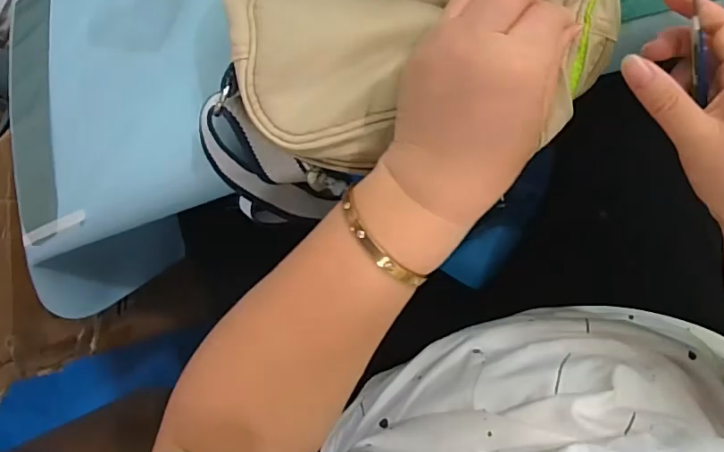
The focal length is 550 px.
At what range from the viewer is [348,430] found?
436 mm

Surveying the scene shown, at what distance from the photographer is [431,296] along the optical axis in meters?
0.572

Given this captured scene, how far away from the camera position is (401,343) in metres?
0.574

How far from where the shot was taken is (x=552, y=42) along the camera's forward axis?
0.720 ft

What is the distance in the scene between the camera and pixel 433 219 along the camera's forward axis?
246 mm

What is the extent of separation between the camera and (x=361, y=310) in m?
0.261

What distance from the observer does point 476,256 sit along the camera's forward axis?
0.570 meters

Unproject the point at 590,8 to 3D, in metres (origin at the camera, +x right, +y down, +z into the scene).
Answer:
(0.119, -0.121, 0.263)

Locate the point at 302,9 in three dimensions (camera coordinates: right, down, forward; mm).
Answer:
(-37, -114, 280)

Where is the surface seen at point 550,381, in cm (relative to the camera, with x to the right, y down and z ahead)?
(12.2, 10.5, 33.9)

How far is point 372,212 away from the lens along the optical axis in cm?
25.2

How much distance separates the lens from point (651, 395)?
0.318 m
